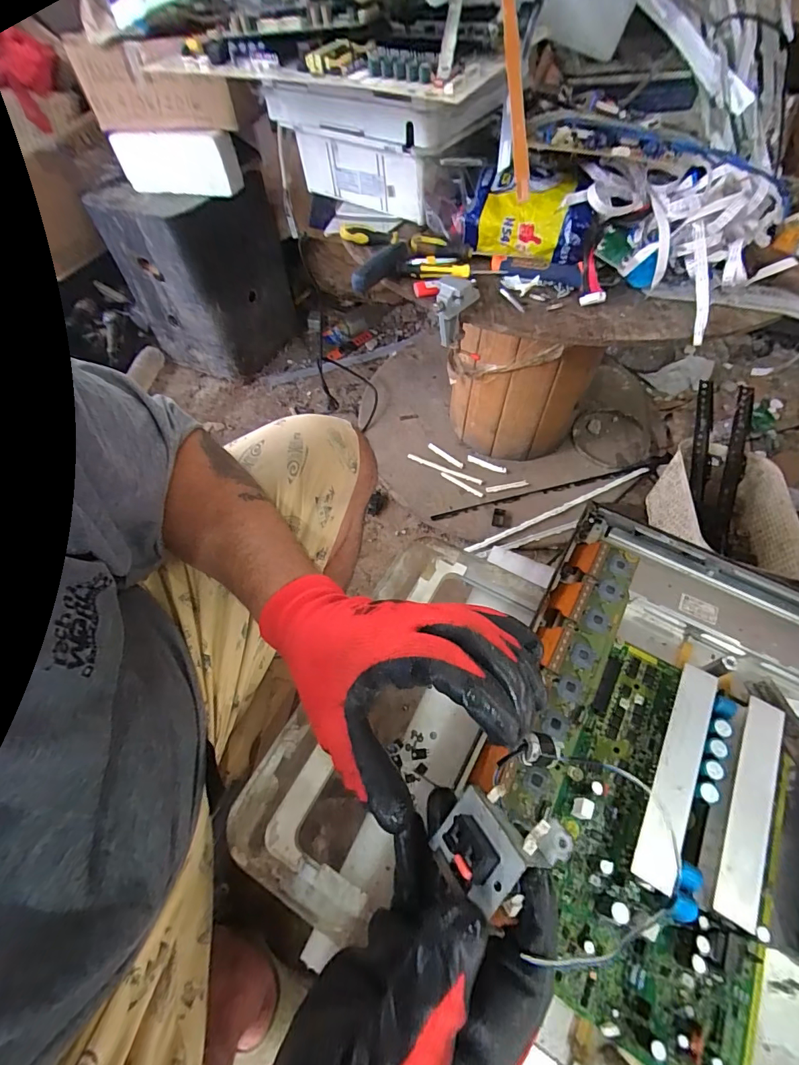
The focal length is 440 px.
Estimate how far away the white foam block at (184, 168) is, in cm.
93.9
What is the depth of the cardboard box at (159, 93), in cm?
85.0
